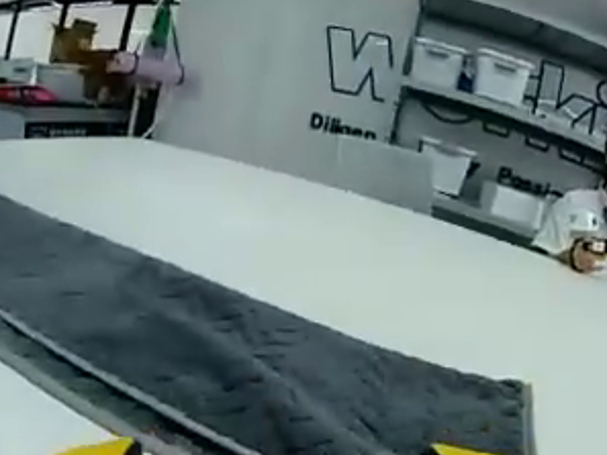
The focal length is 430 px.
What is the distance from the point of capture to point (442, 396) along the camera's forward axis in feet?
0.87

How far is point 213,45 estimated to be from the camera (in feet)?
9.34

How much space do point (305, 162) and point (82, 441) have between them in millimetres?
2812

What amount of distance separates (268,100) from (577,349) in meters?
2.73

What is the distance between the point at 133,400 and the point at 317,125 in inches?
109.19

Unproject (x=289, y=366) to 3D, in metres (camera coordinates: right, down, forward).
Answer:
(-0.009, 0.089, 0.266)

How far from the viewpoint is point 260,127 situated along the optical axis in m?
2.96

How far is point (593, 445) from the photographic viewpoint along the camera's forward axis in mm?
259

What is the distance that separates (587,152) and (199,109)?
271.1 centimetres

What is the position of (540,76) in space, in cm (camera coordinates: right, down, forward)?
(153.7, -98.6, 236.2)

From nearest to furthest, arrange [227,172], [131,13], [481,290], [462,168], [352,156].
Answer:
[481,290], [227,172], [352,156], [462,168], [131,13]

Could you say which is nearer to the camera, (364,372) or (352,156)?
(364,372)

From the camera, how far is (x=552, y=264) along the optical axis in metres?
0.97

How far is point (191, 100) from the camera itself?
2.97 m

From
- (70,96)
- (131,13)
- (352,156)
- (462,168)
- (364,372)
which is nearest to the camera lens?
(364,372)

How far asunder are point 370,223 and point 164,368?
67.9 centimetres

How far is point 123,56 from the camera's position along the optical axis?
7.436ft

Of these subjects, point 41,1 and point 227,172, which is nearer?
point 227,172

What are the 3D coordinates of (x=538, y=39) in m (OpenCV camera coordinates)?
(1.424, -1.142, 2.142)

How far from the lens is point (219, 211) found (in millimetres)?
681

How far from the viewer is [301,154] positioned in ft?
9.61

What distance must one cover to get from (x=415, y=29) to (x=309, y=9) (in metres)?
0.75

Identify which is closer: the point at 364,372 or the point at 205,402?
the point at 205,402
